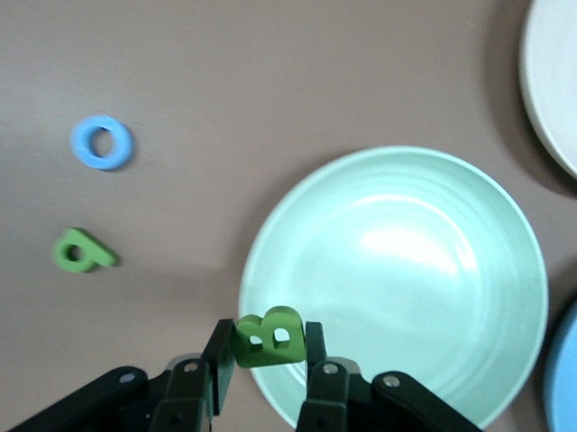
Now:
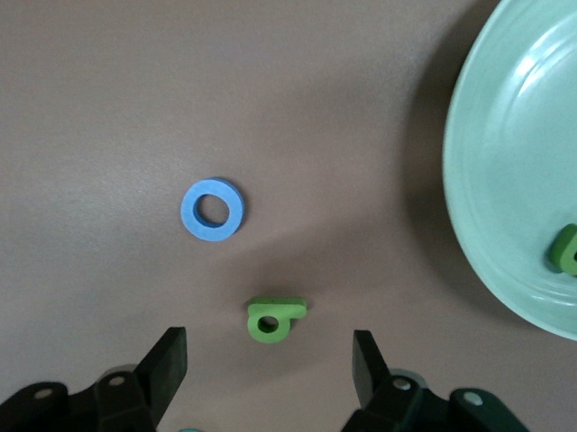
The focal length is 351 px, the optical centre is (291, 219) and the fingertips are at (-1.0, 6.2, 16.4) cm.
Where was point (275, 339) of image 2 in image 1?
[68, 268]
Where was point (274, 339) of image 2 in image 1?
[67, 268]
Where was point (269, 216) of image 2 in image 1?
[140, 177]
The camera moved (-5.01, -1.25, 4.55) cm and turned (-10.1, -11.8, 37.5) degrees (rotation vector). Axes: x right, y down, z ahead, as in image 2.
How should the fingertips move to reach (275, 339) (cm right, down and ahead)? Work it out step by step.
Same point in image 1: (68, 268)
Lens distortion: small
Without the rotation = (68, 268) rotated by (10.1, 11.8, -37.5) degrees = (207, 297)
Shift in x = 207 - 275 = -68 px
Pixels from centre = 207 - 291 = -84 px
Depth = (focal length * move right - pixels from centre * move ahead) / shift = (351 * (-5.01) - (-84) * 4.55) / (-68) = (-1758.51 - (-382.2)) / (-68) = -1376.31 / (-68) = 20.2 cm
Right of the camera = (x - centre x) * depth / focal length = (275 - 291) * 20.2 / 351 = -0.9 cm
Down from the camera = (y - centre y) * depth / focal length = (339 - 219) * 20.2 / 351 = 6.9 cm
Offset = (right, down, depth) - fingertips = (-0.9, 6.9, 20.2) - (-1.0, 6.2, 16.4) = (0.1, 0.7, 3.8) cm
Is that point where the fingertips would close? no
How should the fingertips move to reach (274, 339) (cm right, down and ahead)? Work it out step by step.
Same point in image 1: (67, 268)
Lens distortion: small
Without the rotation = (67, 268) rotated by (10.1, 11.8, -37.5) degrees = (206, 298)
Shift in x = 206 - 274 = -68 px
Pixels from centre = 206 - 291 = -85 px
Depth = (focal length * move right - pixels from centre * move ahead) / shift = (351 * (-5.01) - (-85) * 4.55) / (-68) = (-1758.51 - (-386.75)) / (-68) = -1371.76 / (-68) = 20.2 cm
Right of the camera = (x - centre x) * depth / focal length = (274 - 291) * 20.2 / 351 = -1.0 cm
Down from the camera = (y - centre y) * depth / focal length = (339 - 219) * 20.2 / 351 = 6.9 cm
Offset = (right, down, depth) - fingertips = (-1.0, 6.9, 20.2) - (-1.0, 6.2, 16.4) = (0.0, 0.7, 3.8) cm
Is that point where the fingertips would close? no
